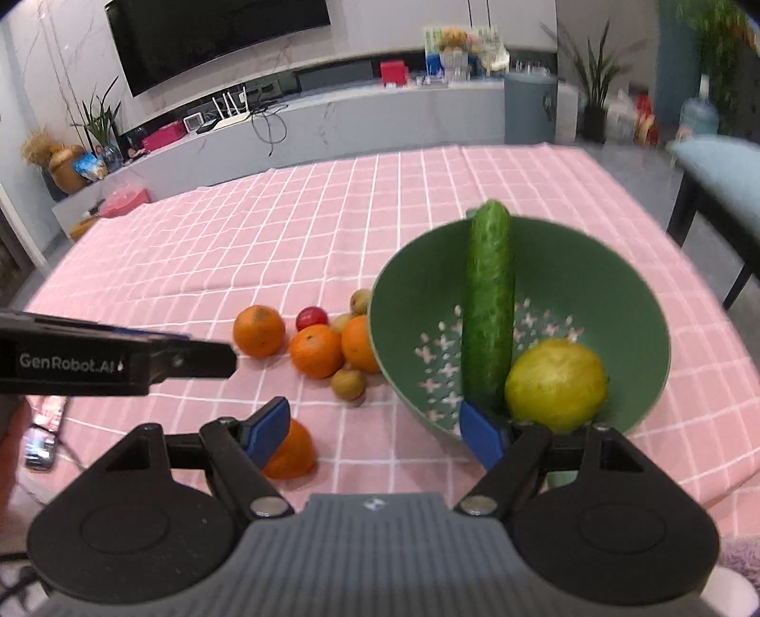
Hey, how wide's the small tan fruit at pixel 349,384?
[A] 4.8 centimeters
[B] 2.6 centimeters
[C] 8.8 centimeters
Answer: B
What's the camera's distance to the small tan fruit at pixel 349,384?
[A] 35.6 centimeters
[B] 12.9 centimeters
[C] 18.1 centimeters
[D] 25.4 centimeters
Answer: D
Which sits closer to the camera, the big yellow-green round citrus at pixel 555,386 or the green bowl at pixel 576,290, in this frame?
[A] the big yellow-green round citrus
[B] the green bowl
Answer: A
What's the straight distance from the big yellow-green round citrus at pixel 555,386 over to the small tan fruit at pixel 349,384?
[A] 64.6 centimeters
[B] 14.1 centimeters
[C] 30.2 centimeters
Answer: B
